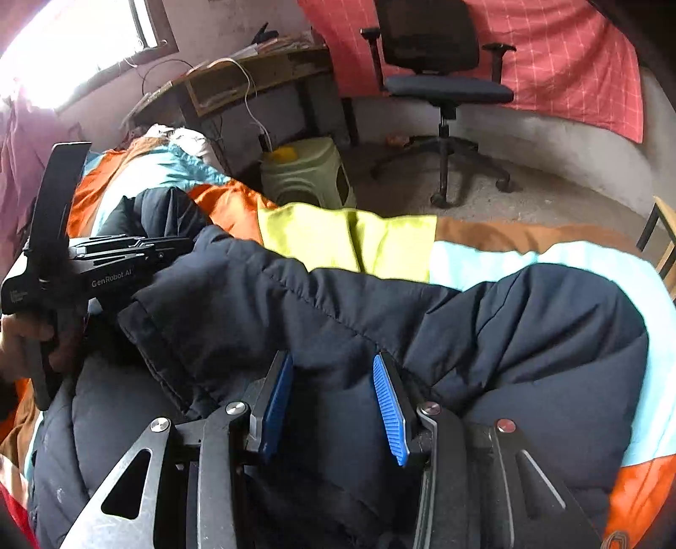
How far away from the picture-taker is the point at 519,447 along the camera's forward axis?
50 millimetres

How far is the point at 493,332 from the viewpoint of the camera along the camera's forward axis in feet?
0.36

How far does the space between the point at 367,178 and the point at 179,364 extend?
1.23m

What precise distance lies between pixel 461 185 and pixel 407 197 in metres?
0.29

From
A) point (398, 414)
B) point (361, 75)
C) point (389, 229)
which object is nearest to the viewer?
point (398, 414)

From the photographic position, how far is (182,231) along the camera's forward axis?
8.22 inches

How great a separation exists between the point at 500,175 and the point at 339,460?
1414mm

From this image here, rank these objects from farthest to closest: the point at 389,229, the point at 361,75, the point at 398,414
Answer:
the point at 361,75 > the point at 389,229 > the point at 398,414

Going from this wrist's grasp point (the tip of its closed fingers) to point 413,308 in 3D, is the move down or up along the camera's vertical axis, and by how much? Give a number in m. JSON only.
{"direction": "up", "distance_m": 0.029}

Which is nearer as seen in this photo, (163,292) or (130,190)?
(163,292)

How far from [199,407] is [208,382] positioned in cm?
1.4

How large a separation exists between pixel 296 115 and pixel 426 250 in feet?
5.43

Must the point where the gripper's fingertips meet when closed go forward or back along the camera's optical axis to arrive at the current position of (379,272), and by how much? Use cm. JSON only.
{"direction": "forward", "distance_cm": 7.1}

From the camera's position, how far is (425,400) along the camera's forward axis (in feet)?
0.27

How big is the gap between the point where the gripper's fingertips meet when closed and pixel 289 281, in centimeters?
5.5

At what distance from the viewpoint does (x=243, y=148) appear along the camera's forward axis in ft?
3.59

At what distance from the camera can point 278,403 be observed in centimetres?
8.1

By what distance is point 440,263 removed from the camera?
177 millimetres

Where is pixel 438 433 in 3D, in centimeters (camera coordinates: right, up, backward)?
(2.9, -3.9, -6.2)

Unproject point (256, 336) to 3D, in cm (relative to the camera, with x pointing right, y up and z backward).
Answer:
(-3.9, -2.1, -12.6)

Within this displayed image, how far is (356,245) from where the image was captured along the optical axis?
0.23 metres

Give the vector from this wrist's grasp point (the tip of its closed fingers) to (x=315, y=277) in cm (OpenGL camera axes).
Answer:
(-1.2, 4.6, -2.1)

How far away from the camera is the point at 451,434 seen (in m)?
0.06

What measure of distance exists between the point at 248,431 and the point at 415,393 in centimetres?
5.7

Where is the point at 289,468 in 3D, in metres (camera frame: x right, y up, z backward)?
(-0.018, -0.070, -0.086)

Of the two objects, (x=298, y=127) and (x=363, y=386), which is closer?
(x=363, y=386)

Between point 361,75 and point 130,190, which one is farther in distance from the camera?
point 361,75
